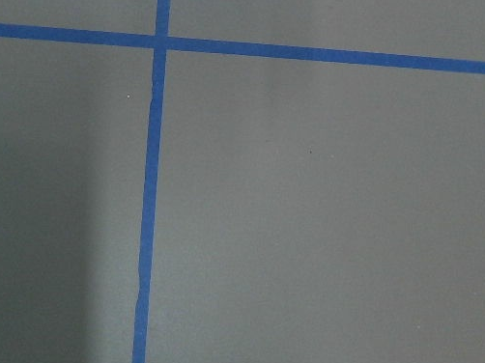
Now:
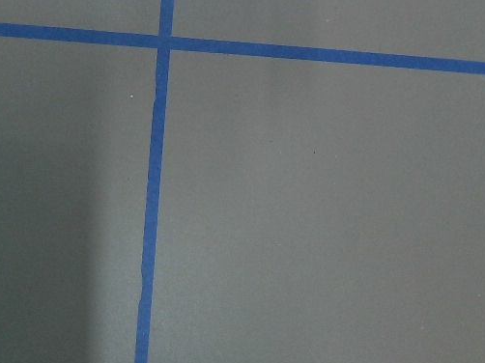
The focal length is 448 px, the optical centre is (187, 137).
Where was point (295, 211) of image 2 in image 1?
[292, 211]
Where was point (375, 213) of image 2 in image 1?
[372, 213]
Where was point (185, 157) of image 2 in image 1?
[182, 158]
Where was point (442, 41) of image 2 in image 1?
[440, 40]
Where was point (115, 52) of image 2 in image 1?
[111, 52]
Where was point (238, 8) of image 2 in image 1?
[234, 8]
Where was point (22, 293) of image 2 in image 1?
[19, 294]
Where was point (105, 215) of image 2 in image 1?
[102, 216]
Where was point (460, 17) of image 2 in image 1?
[457, 16]
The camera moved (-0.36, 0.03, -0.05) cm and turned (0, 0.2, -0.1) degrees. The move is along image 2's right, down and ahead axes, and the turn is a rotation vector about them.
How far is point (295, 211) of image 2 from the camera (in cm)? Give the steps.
Same point in image 1: (292, 211)
Lens distortion: small
Corrected for the turn = (292, 211) rotated by (0, -0.2, 0.1) degrees = (290, 211)
Disparity in x = 290 - 295 = -5 px, too small to triangulate
Estimated depth ~ 35.9 cm
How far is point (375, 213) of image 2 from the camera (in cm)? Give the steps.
Same point in image 1: (372, 213)
Lens distortion: small
Corrected for the turn = (372, 213) rotated by (0, -0.2, 0.1) degrees = (370, 213)
Disparity in x = 370 - 375 = -5 px, too small to triangulate
Estimated depth ~ 36.2 cm
